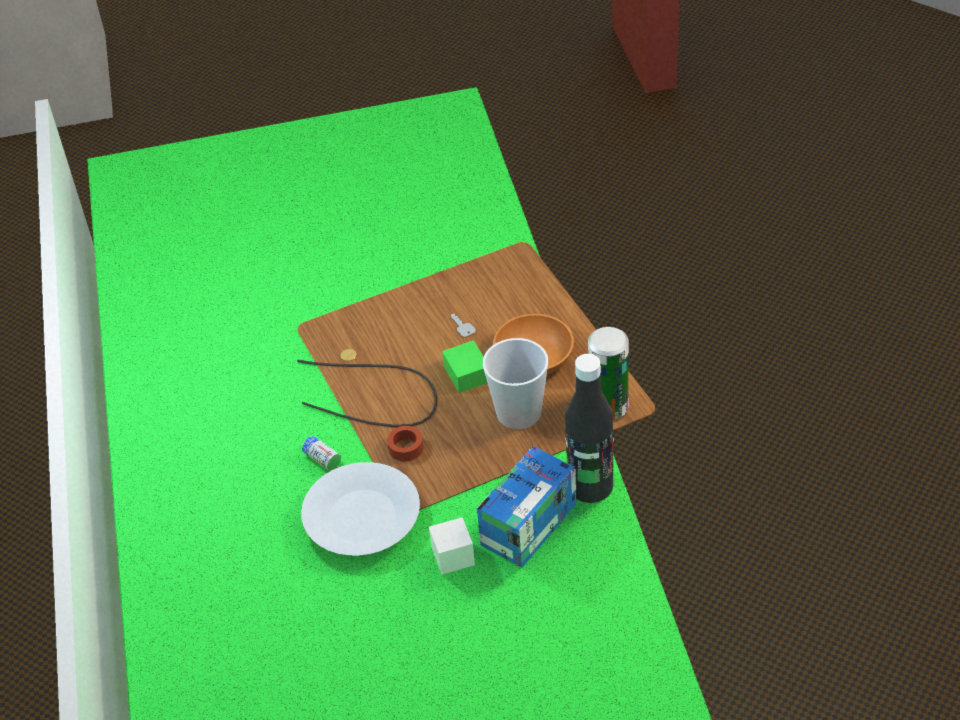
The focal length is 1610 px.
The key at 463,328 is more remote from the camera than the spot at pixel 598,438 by 1.0ft.
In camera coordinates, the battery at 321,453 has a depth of 7.0ft.
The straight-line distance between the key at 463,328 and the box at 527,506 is 1.3ft.
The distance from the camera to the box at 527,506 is 6.5ft.
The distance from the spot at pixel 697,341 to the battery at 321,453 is 4.8ft.
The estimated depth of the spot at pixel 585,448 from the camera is 6.6ft.
